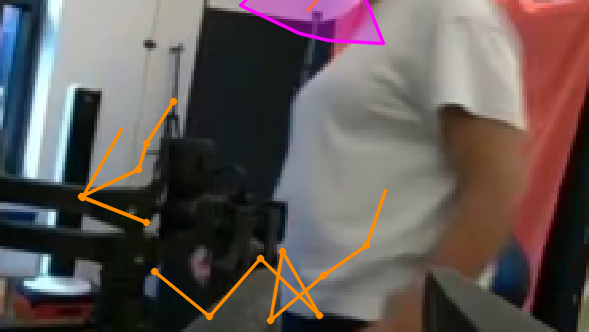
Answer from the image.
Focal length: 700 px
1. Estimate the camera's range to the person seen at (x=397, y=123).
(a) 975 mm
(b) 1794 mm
(a)
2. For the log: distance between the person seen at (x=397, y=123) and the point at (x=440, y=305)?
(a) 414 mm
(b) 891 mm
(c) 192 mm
(b)
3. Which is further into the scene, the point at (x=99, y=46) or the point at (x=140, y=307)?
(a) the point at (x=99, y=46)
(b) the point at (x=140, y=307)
(a)
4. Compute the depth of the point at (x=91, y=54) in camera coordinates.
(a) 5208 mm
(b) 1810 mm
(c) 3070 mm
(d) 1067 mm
(c)
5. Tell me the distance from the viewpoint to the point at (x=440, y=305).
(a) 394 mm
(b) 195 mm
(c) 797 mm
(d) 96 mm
(d)
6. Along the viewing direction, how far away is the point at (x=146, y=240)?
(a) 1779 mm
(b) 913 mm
(b)
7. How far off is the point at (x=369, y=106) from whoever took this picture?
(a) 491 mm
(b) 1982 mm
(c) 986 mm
(c)
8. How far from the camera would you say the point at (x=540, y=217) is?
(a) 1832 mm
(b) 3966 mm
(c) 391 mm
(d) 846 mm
(a)
